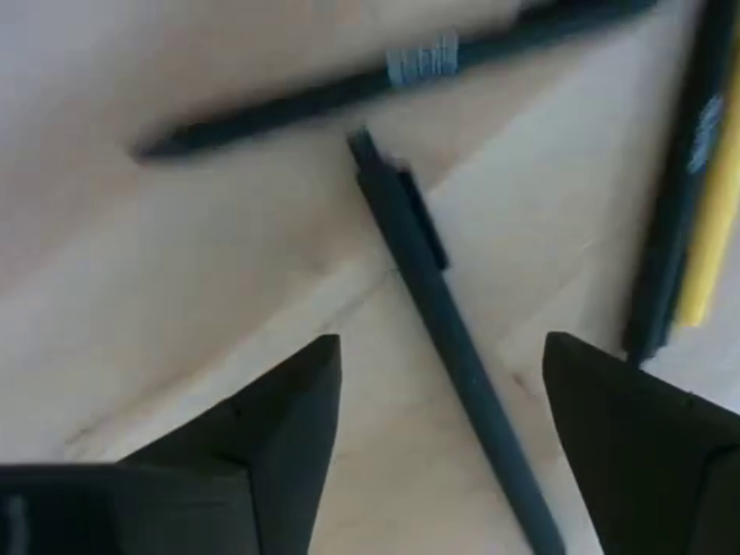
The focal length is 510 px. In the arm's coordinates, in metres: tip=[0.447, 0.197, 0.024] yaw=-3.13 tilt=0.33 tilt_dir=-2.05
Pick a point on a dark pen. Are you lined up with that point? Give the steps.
Dark pen: at (449, 347)
Where the gripper would land: (427, 332)
Error right in the image ≈ 0.007 m
Error up in the image ≈ -0.004 m
Image right, in the arm's axes = (cos(yaw), sin(yaw)) = (cos(-3.13), sin(-3.13)) = (-1.000, -0.012)
Image up, in the arm's axes = (-sin(yaw), cos(yaw)) = (0.012, -1.000)
Move = error right · image right + error up · image up = 0.007 · (-1.000, -0.012) + (-0.004) · (0.012, -1.000) = (-0.007, 0.004) m
Goal = tip + move = (0.447, 0.197) + (-0.007, 0.004) = (0.440, 0.201) m
Length of the move = √((-0.007)² + 0.004²) = 0.008 m
Lined up (within 0.02 m)? 0.008 < 0.02, so yes
